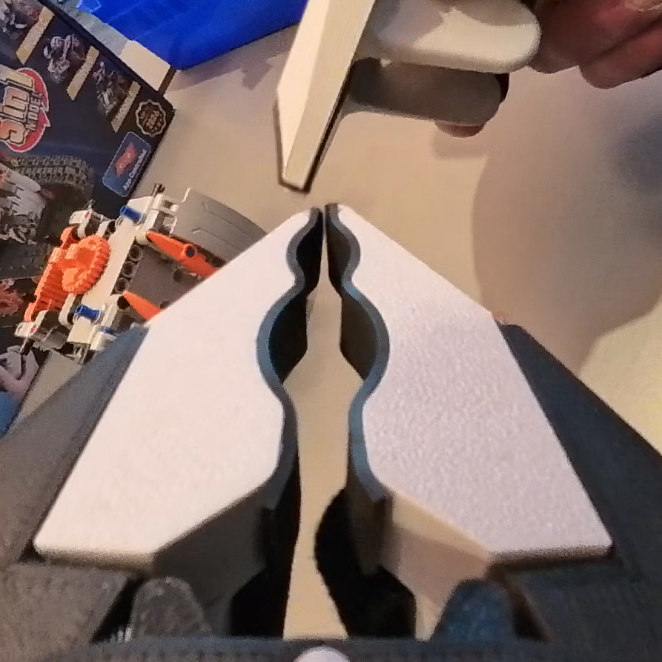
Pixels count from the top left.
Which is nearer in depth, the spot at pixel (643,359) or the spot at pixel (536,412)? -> It looks like the spot at pixel (536,412) is nearer.
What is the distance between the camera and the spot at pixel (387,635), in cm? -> Estimated at 22.8 cm.
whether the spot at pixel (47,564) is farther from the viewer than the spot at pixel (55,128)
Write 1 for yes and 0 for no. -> 0
